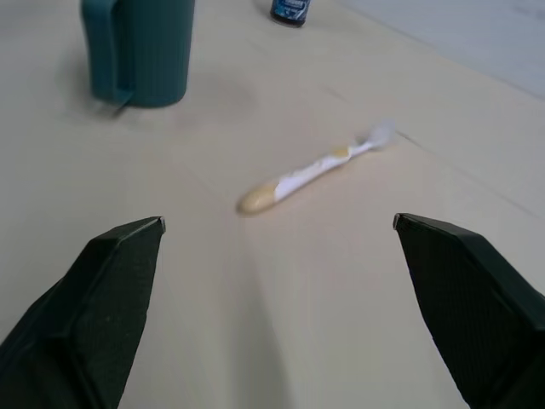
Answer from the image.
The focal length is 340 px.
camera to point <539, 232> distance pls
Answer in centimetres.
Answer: That's 25.2 cm.
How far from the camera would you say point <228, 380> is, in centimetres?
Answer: The camera is 13.4 cm from point <228, 380>.
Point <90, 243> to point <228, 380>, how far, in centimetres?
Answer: Somewhere around 9.0 cm.
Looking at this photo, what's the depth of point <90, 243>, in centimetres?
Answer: It's roughly 7.3 cm from the lens.
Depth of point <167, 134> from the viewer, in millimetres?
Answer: 248 mm.
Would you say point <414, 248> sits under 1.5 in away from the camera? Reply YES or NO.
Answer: NO.
